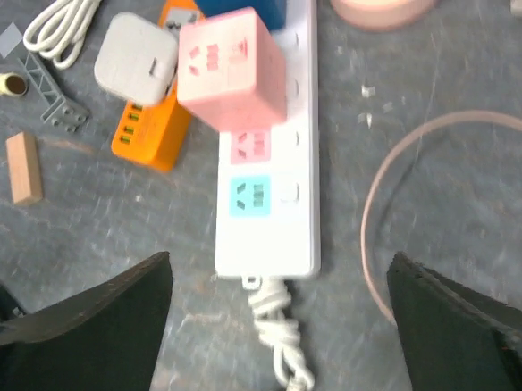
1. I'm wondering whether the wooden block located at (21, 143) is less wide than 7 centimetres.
yep
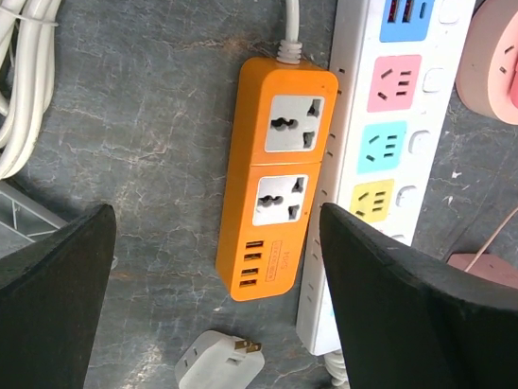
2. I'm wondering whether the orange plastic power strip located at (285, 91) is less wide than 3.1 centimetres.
nope
